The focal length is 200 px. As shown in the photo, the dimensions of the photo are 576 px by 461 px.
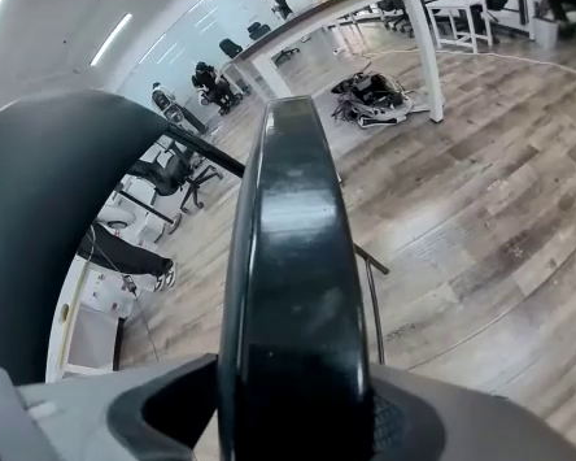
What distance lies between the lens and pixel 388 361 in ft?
1.772

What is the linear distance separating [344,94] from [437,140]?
2.577 feet

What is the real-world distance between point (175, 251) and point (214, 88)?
3656mm

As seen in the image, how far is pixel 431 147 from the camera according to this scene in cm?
87.3

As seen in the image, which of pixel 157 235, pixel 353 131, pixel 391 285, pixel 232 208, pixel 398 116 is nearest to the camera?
pixel 391 285

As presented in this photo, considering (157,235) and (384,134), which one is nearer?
(384,134)

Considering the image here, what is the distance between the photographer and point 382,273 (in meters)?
0.720

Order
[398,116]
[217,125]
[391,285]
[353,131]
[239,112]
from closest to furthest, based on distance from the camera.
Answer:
[391,285], [398,116], [353,131], [239,112], [217,125]

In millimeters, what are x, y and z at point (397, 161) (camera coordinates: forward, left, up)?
(946, -569, 367)

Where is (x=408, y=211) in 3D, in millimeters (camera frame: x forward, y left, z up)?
(790, -520, 95)

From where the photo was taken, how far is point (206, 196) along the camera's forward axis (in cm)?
207.6

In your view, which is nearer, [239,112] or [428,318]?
[428,318]

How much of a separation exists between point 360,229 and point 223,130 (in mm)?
3296

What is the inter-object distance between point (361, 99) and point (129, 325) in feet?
10.839

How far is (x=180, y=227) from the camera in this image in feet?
6.892

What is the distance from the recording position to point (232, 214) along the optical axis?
1552 mm

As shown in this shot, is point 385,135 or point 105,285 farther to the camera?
point 105,285

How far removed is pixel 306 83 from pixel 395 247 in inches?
96.53

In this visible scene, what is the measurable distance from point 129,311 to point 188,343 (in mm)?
1659

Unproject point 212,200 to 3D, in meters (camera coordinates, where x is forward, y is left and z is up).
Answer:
(1.935, 0.779, 0.323)

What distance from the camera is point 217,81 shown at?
11.485ft

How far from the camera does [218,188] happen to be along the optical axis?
199.2 centimetres

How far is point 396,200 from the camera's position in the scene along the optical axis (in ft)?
2.780
